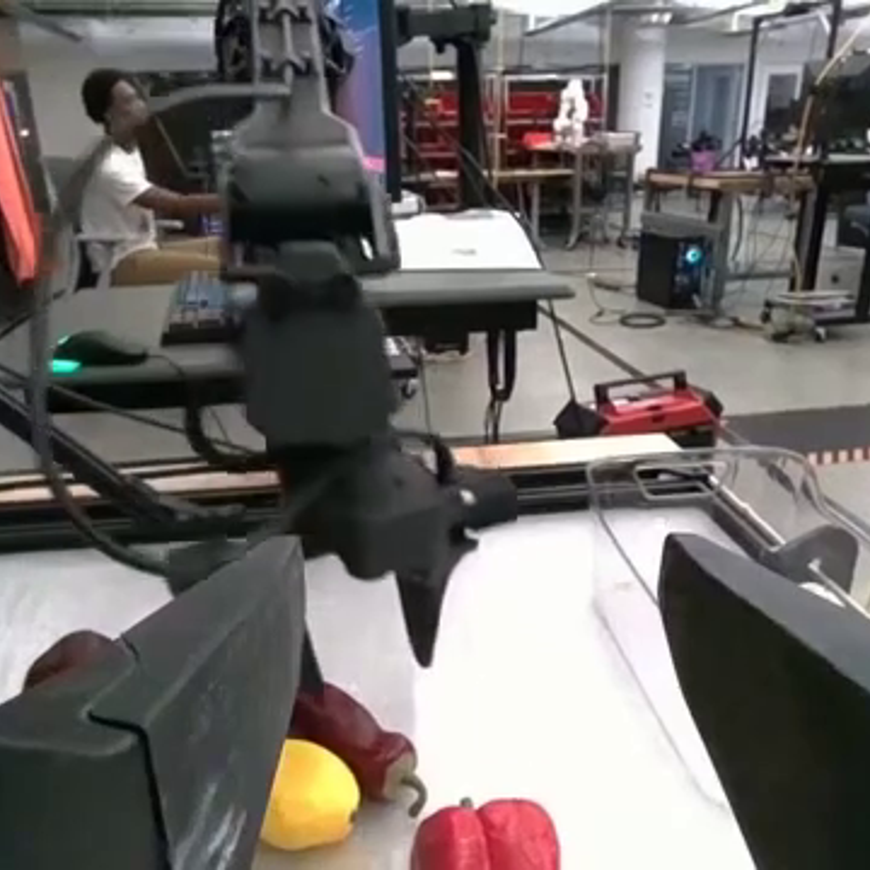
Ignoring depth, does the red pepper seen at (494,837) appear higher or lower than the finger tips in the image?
lower
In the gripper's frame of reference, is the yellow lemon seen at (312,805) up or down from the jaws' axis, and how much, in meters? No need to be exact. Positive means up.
-0.25
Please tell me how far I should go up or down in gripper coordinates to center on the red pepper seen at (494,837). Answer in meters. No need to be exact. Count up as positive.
-0.22
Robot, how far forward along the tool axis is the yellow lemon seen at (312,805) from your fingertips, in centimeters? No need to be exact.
20
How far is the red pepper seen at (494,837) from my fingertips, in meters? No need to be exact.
0.27
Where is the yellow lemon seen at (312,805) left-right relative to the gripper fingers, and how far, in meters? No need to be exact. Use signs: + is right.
-0.06
